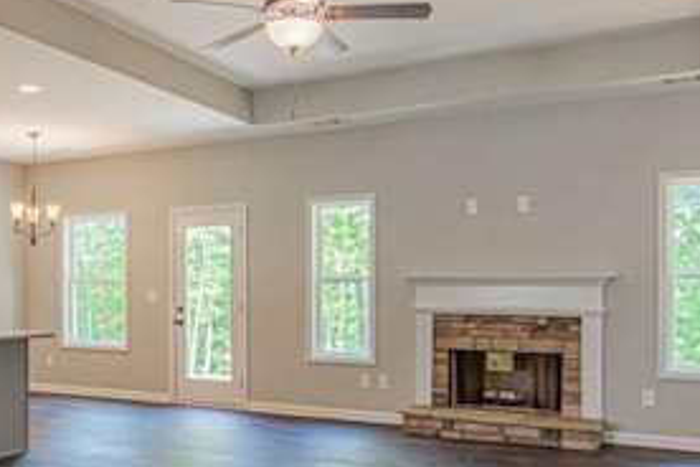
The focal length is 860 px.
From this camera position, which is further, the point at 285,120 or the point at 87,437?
the point at 285,120

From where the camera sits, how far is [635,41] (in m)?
6.72

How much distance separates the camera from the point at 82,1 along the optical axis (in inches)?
209

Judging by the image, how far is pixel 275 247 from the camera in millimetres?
8439

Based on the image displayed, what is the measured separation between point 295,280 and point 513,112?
2417 mm

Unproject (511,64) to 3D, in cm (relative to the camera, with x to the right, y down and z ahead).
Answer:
(115, -125, 704)

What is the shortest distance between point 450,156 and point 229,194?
2227 millimetres

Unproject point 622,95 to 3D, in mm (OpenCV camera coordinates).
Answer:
(2010, -1022, 7284)

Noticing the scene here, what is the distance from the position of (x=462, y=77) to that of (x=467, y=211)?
46.6 inches

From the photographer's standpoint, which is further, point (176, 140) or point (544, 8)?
point (176, 140)

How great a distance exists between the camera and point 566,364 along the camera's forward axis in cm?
726

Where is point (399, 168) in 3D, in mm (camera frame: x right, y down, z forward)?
(394, -556, 7992)

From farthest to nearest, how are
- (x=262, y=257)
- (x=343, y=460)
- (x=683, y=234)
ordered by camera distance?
(x=262, y=257), (x=683, y=234), (x=343, y=460)

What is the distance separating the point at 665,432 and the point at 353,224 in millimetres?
3068

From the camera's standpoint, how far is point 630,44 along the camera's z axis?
673 centimetres

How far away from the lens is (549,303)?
7268mm

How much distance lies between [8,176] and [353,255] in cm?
430

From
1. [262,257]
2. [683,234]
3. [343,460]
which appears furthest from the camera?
[262,257]

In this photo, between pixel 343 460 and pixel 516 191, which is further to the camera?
pixel 516 191

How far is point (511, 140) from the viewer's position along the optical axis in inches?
301

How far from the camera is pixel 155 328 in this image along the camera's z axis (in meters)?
8.94

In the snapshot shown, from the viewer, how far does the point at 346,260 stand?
26.8ft

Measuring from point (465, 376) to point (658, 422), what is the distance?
149 centimetres
